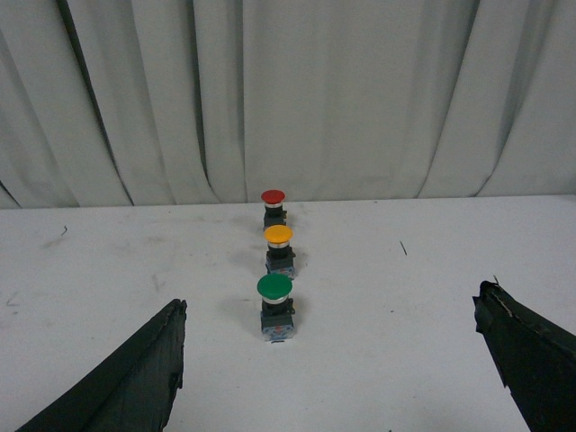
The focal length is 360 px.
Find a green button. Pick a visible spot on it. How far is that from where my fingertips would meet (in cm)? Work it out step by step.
Where the fingertips would meet: pixel (316, 300), depth ≈ 10.0 cm
Green button: pixel (274, 285), depth ≈ 40.6 cm
Ahead = object depth − fingertip depth = 40.6 − 10.0 = 30.6 cm
Right of the fingertips ≈ -2.3 cm
Down from the fingertips ≈ 5.1 cm
Straight-line distance = √(ahead² + right² + down²) = √(30.6² + (-2.3)² + 5.1²) = 31.1 cm
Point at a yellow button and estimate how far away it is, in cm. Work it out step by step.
Pixel: (276, 234)
Edge pixels: (265, 234), (292, 234)
Size in the image = 292 − 265 = 27 px
Actual size ≈ 3.5 cm
Depth = focal length × actual size / size in the image = 360 × 3.5 / 27 = 46.7 cm
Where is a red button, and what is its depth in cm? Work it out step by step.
Pixel: (271, 197)
Edge pixels: (261, 197), (284, 197)
Size in the image = 284 − 261 = 23 px
Actual size ≈ 3.7 cm
Depth = focal length × actual size / size in the image = 360 × 3.7 / 23 = 57.9 cm
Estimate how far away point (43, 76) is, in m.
0.552
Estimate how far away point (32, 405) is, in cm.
36.3
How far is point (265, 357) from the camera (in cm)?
40.1
